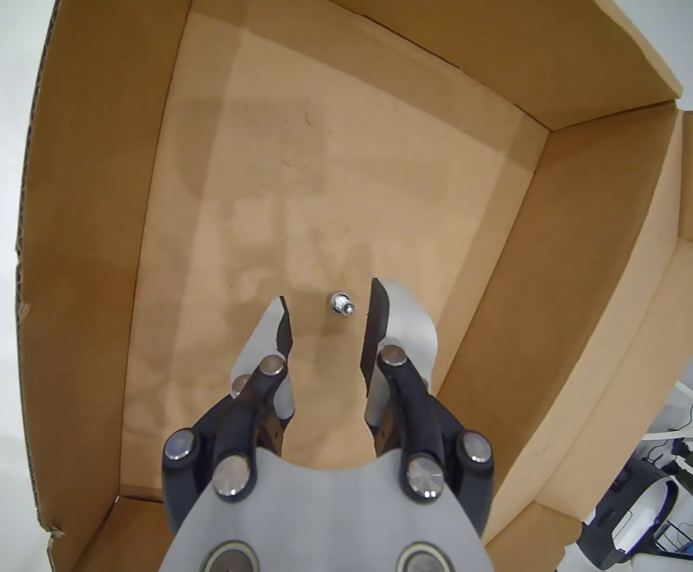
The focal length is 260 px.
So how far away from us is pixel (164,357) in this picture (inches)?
5.8 inches
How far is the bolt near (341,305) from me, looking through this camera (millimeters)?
155 millimeters
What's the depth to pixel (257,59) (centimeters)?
11.5 centimeters
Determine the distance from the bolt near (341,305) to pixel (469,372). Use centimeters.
9.8 centimeters
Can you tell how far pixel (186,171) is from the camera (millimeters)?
122 millimeters
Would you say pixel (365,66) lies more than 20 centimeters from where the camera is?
no
